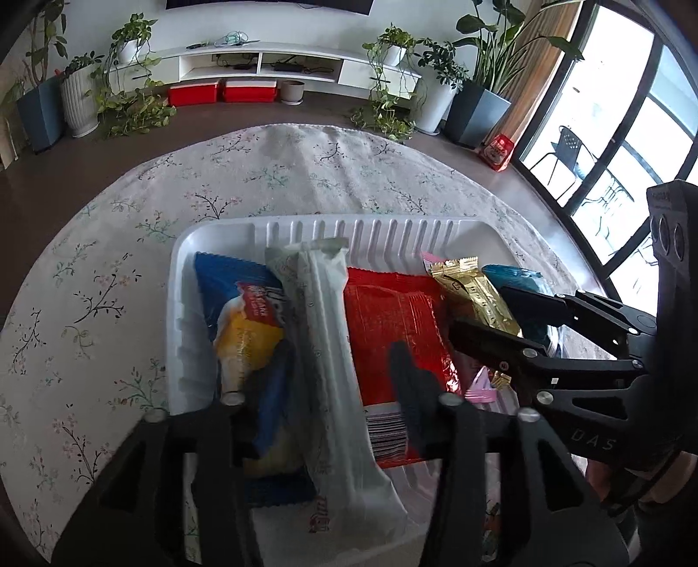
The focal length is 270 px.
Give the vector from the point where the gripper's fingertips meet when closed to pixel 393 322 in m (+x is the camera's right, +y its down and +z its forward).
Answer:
(0.028, -0.012, 0.009)

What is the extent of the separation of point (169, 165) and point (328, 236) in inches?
7.90

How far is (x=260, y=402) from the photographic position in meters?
0.073

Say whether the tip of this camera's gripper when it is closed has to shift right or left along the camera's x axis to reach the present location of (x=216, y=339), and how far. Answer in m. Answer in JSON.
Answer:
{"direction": "left", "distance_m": 0.057}

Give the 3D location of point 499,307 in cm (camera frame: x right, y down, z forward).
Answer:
(10.2, 1.8, 15.1)

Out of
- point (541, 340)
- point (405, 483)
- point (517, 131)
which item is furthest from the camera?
point (517, 131)

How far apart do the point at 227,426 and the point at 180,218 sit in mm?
187

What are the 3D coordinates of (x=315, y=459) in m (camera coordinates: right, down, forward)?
(-0.009, 0.068, 0.085)

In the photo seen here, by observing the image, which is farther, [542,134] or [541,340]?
[542,134]

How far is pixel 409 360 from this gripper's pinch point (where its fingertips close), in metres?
0.042

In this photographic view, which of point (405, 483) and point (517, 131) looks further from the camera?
point (517, 131)

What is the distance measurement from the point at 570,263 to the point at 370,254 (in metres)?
1.931

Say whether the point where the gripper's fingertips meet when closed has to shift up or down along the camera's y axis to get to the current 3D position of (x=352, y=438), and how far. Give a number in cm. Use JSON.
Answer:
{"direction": "down", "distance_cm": 2.0}

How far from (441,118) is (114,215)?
84.41 inches

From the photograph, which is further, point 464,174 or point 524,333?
point 464,174

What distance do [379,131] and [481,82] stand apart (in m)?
0.950

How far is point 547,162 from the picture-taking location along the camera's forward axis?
1823 mm

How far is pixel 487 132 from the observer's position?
5.602 ft

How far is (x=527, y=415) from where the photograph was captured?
0.061 m

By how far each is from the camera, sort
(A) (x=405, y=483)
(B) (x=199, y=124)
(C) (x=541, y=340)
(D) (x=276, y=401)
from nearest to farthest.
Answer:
(D) (x=276, y=401)
(A) (x=405, y=483)
(C) (x=541, y=340)
(B) (x=199, y=124)

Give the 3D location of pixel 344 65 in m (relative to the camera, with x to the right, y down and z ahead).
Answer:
(0.023, -1.291, 1.244)

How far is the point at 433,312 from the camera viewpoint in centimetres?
15.0

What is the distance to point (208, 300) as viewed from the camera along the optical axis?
12.3cm

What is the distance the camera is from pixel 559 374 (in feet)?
0.258

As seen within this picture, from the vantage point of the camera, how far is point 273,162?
257mm

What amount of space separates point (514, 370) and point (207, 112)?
181.1 centimetres

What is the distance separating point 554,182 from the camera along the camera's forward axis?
70.77 inches
